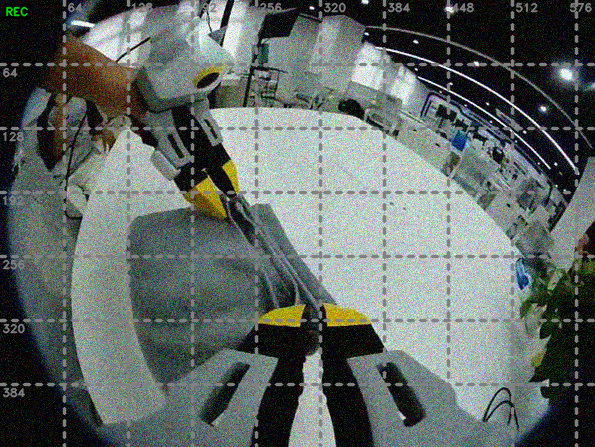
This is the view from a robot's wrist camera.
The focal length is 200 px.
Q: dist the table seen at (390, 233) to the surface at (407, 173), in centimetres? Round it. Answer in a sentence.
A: As the crow flies, the table seen at (390, 233) to the surface at (407, 173) is 36cm.
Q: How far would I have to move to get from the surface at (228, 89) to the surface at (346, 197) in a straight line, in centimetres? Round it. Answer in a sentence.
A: As the crow flies, the surface at (228, 89) to the surface at (346, 197) is 223cm.
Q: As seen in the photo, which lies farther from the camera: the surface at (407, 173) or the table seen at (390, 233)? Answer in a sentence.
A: Of the surface at (407, 173) and the table seen at (390, 233), the camera is farther from the surface at (407, 173).
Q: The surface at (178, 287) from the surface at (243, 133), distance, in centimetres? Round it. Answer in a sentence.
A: Going straight from the surface at (178, 287) to the surface at (243, 133) covers 46cm.
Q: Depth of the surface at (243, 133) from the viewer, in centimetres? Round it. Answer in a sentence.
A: The camera sees the surface at (243, 133) at a depth of 49cm.
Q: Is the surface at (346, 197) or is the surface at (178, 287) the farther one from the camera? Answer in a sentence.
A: Seen from the camera, of the surface at (346, 197) and the surface at (178, 287) the further one is the surface at (346, 197).
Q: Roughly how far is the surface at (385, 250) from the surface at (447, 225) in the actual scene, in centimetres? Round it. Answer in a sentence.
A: distance from the surface at (385, 250) to the surface at (447, 225) is roughly 26cm
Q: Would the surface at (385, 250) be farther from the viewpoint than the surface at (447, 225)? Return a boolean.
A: false
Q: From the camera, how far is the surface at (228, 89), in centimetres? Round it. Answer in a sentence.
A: The camera depth at the surface at (228, 89) is 177cm.
